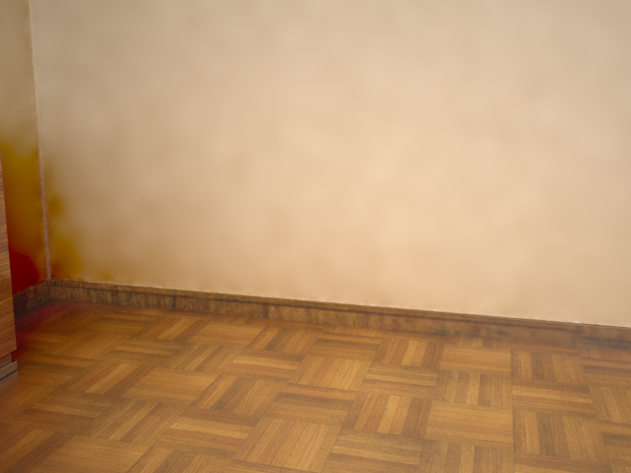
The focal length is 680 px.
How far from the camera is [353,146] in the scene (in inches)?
113

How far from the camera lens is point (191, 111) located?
3020 mm

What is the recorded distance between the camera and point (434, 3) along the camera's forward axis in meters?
2.65

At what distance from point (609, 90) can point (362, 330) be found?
1.39 meters

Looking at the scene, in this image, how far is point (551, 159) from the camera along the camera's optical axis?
2.67 meters

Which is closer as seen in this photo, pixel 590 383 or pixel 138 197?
pixel 590 383

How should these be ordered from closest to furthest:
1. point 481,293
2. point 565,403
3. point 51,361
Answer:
1. point 565,403
2. point 51,361
3. point 481,293

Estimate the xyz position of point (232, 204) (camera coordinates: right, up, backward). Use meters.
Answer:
(-0.37, 0.15, -3.07)

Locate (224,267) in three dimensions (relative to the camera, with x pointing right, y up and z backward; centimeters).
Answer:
(-42, -14, -315)

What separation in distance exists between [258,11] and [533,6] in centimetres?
112

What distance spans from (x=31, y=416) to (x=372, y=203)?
5.01ft

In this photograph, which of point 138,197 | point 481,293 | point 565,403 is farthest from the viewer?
point 138,197

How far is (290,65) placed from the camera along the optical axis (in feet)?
9.37

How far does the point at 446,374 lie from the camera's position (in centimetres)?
255

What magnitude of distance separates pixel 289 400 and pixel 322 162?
1.05 metres

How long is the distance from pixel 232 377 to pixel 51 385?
2.11 feet

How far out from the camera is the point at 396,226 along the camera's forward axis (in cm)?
289

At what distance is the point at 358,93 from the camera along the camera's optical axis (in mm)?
2811

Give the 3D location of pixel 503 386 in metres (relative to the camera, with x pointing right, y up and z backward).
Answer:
(0.66, -0.53, -2.45)

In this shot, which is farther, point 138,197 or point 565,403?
point 138,197

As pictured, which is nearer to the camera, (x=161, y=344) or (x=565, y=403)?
(x=565, y=403)

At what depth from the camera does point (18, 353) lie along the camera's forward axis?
2.75 m

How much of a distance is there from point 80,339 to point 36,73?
4.26 feet
